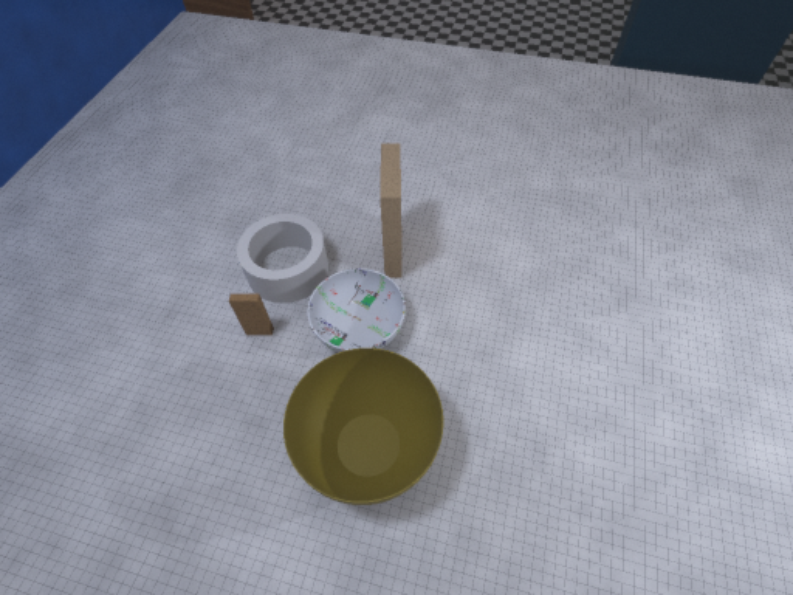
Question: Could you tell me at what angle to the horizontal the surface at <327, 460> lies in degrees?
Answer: 45

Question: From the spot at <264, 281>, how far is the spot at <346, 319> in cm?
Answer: 10

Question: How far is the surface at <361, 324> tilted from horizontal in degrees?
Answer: 0

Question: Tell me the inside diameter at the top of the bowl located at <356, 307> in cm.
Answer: 10

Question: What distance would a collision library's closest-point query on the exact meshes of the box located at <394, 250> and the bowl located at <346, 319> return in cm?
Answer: 2

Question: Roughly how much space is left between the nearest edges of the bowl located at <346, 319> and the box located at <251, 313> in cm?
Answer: 5

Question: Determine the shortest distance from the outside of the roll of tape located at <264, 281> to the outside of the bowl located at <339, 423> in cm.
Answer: 13

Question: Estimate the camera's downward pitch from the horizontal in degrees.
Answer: 55

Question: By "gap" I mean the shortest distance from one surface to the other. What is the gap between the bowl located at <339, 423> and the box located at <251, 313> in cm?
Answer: 10

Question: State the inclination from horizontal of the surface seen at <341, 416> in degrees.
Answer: 42

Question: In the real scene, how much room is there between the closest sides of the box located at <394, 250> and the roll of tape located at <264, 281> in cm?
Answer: 7

